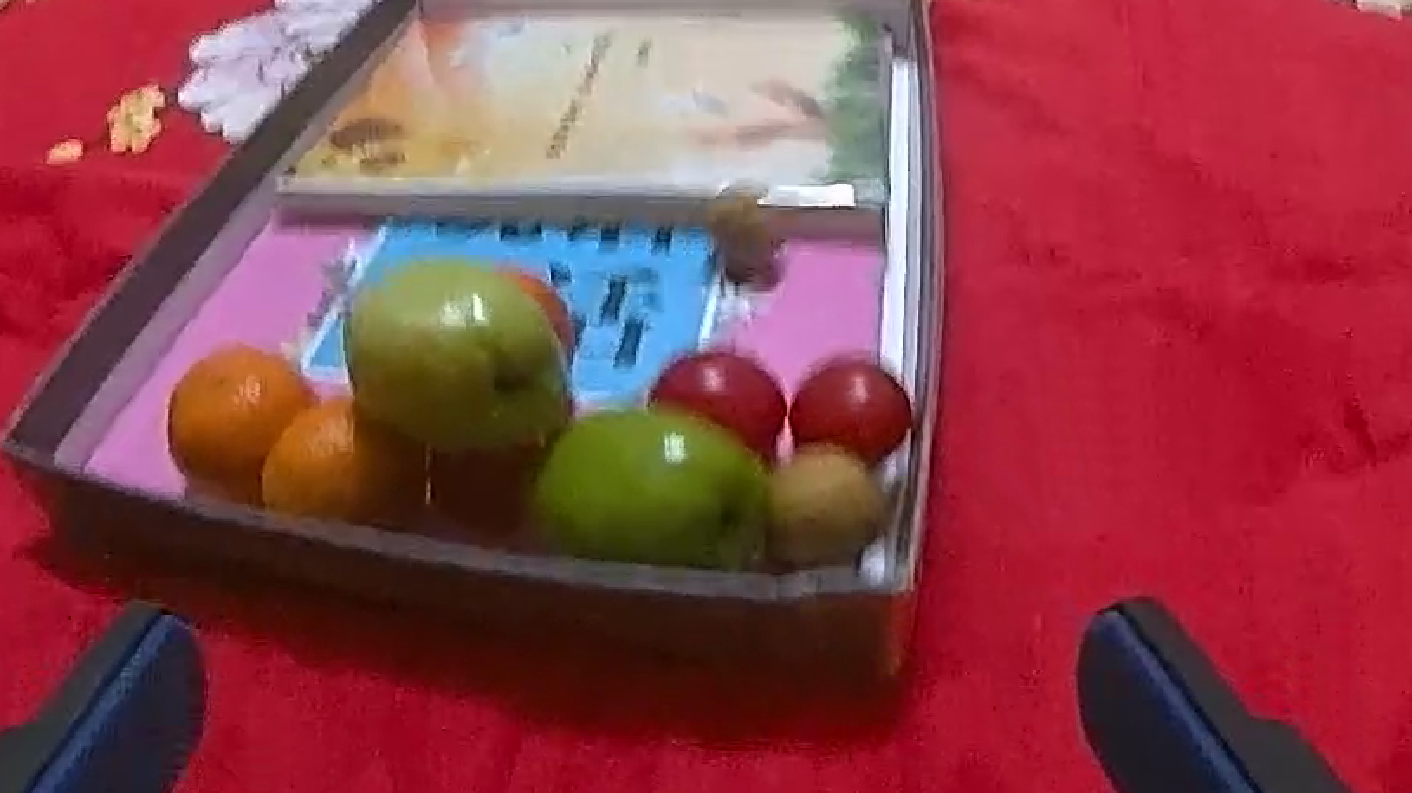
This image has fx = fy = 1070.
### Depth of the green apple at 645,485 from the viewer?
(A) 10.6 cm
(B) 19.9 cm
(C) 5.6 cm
B

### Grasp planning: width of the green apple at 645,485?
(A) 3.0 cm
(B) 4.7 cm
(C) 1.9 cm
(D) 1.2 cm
A

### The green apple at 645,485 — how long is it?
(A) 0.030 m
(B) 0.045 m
B

